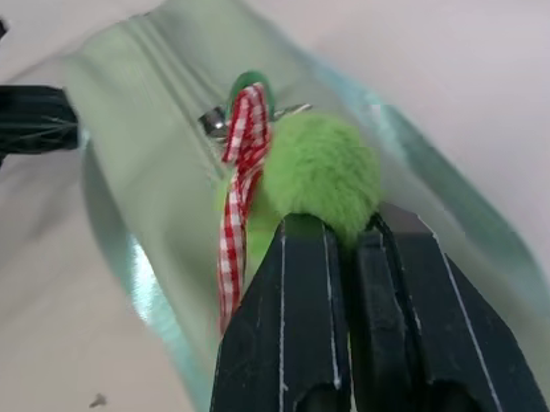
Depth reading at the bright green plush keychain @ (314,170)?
3.5 in

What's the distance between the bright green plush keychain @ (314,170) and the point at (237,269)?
1.2 in

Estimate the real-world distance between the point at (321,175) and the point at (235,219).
1.0 in

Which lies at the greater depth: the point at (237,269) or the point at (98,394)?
The point at (98,394)

